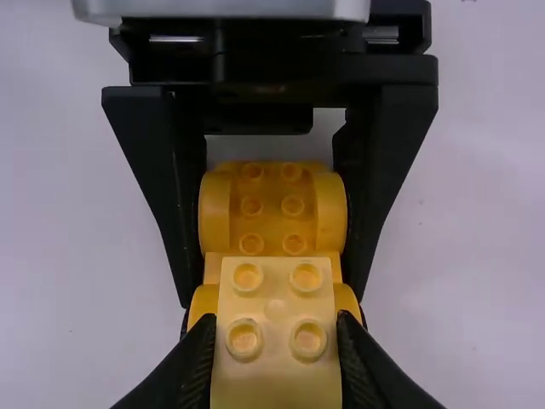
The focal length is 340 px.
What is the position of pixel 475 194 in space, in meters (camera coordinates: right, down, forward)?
(0.102, -0.007, 0.167)

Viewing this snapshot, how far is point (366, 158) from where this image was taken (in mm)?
106

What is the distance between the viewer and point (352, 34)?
0.096 meters

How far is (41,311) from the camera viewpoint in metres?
0.134

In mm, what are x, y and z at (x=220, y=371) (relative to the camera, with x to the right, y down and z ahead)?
(-13, 41, 84)

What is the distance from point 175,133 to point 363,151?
0.198ft

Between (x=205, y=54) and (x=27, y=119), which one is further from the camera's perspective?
(x=27, y=119)

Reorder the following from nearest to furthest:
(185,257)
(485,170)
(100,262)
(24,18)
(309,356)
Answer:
1. (309,356)
2. (185,257)
3. (100,262)
4. (485,170)
5. (24,18)

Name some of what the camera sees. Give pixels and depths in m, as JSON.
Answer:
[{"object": "pale yellow block", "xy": [277, 327], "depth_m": 0.089}]

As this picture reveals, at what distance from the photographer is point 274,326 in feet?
0.293

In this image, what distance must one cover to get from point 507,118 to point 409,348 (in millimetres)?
148

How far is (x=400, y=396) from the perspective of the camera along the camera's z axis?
54mm

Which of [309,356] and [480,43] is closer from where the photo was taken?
[309,356]

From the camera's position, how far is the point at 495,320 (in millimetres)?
138

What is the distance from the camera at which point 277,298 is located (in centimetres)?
9.3

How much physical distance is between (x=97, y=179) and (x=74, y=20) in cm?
13.1

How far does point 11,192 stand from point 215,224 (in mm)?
112

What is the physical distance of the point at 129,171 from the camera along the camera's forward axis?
166mm
